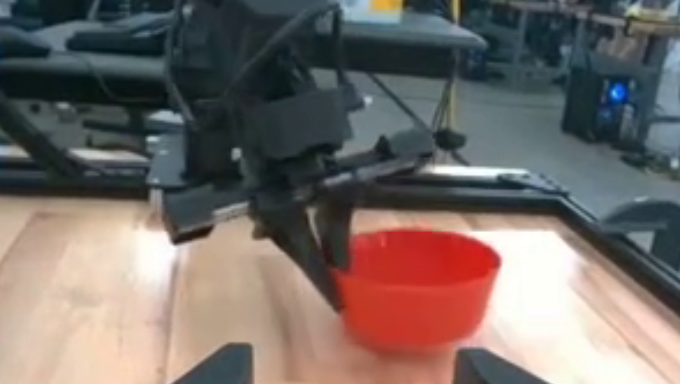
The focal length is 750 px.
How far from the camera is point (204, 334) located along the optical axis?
515mm

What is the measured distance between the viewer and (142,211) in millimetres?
740

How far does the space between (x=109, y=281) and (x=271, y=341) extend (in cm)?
15.2

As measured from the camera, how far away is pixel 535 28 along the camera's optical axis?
5.183 m

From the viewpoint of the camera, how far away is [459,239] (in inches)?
21.35

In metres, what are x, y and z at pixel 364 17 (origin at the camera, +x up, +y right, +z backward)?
(0.272, 0.036, -1.207)

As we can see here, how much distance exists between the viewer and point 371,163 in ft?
1.640

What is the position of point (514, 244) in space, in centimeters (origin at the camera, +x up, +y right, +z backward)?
(-5.3, 17.4, -76.1)

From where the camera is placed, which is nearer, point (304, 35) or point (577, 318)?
point (304, 35)

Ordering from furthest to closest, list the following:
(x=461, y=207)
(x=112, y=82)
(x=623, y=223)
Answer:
(x=112, y=82) > (x=461, y=207) > (x=623, y=223)

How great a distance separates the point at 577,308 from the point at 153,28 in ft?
2.971

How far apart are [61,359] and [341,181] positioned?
211 mm

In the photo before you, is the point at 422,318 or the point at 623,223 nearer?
the point at 422,318

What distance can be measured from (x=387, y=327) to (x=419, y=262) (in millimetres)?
81

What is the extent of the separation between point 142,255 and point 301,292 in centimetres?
14.5

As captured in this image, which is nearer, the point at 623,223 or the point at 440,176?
the point at 623,223

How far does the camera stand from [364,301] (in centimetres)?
47.8

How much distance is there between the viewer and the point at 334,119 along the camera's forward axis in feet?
1.441

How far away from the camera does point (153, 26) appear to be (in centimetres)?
129.7

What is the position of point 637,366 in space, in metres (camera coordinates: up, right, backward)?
(-0.125, 0.212, -0.540)

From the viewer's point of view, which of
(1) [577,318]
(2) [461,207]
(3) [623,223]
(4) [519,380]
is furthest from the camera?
(2) [461,207]

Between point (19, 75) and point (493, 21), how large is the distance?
451.2 centimetres

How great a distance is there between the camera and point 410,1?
4.392 ft
